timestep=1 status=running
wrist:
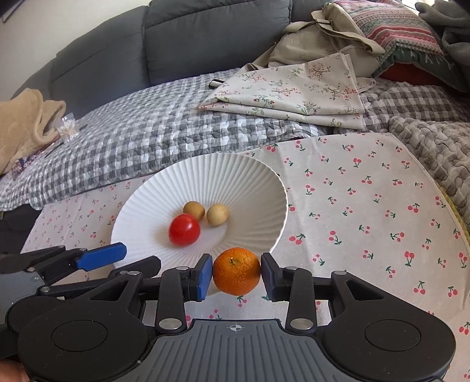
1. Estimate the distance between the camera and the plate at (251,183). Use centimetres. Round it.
28 cm
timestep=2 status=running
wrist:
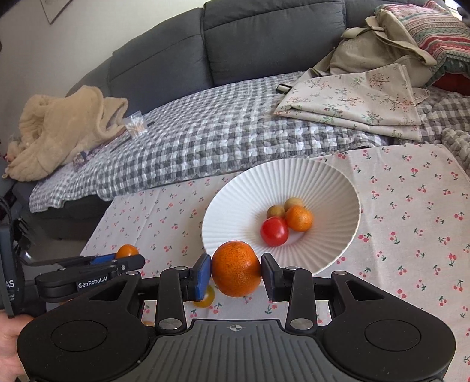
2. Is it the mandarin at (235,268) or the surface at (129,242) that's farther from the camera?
The surface at (129,242)
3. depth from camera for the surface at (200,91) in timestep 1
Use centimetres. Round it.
57 cm
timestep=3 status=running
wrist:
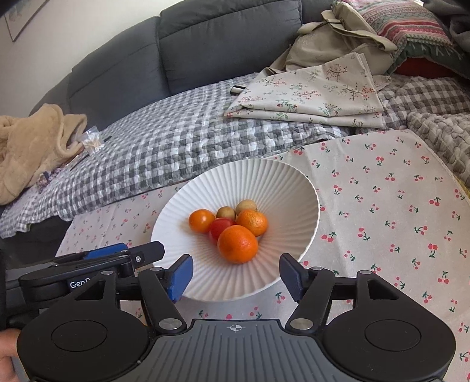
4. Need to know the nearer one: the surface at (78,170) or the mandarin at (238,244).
The mandarin at (238,244)
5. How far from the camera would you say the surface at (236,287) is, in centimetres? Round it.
20 cm
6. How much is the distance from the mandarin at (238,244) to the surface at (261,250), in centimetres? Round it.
4 cm
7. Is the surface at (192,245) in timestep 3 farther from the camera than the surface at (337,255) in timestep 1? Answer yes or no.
Yes
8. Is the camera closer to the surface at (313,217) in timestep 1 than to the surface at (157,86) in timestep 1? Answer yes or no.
Yes
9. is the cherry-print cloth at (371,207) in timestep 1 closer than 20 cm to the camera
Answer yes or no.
No
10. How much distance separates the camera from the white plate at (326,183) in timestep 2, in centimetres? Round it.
31 cm
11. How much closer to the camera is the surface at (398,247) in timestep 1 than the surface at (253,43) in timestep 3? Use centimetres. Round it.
48 cm
